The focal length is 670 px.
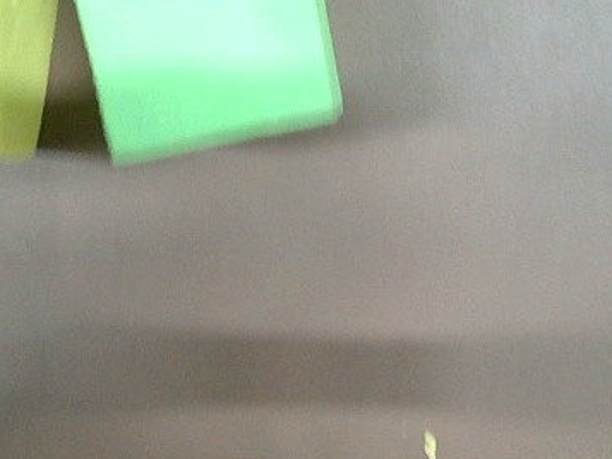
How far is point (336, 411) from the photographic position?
25.0 cm

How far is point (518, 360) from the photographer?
0.786ft

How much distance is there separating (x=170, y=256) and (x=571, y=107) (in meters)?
0.147

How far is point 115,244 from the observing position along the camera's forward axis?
0.242 meters

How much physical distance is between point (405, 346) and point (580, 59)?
11.4 cm

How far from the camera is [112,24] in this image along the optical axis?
16.5cm

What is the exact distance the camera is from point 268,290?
0.791 feet

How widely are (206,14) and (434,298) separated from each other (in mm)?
128

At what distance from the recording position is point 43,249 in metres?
0.244

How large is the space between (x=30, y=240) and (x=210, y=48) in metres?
0.123

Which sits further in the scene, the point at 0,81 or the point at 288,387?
the point at 288,387

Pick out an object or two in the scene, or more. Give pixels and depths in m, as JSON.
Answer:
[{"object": "green block", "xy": [201, 11], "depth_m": 0.163}]

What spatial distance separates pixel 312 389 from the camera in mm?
248

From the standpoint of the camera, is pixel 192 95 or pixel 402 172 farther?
pixel 402 172

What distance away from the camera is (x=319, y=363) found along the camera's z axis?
0.807ft

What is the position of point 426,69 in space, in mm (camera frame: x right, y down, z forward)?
(39, -53, 220)

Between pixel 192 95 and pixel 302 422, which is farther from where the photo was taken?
pixel 302 422

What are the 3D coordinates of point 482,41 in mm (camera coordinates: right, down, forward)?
(57, -61, 217)
